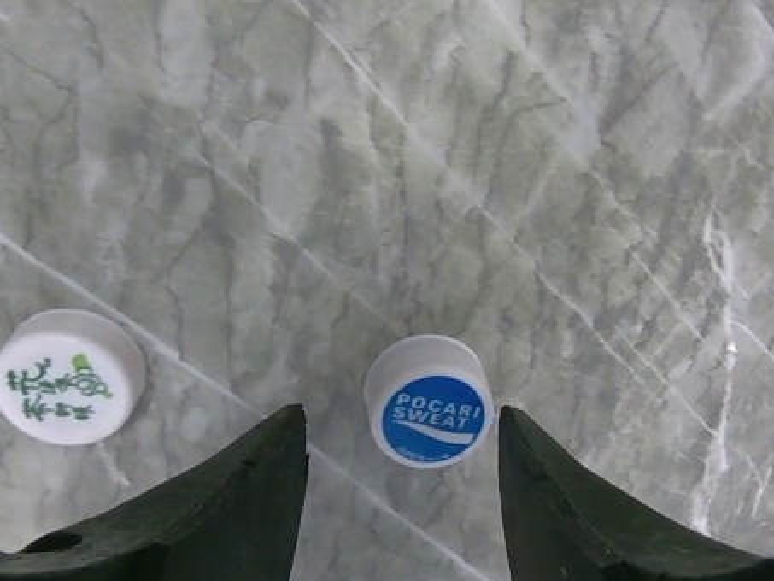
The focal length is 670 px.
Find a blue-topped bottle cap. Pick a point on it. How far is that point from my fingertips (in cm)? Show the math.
Where the fingertips would meet: at (398, 421), depth ≈ 14.9 cm
Blue-topped bottle cap: at (431, 400), depth ≈ 15.5 cm
Forward = object depth - fingertip depth = 15.5 - 14.9 = 0.6 cm
Right of the fingertips ≈ 0.7 cm
Down from the fingertips ≈ -0.4 cm
Total distance = sqrt(forward^2 + right^2 + down^2) = sqrt(0.6^2 + 0.7^2 + (-0.4)^2) = 1.0 cm
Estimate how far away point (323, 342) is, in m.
0.162
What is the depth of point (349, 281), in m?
0.155
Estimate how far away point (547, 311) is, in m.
0.166
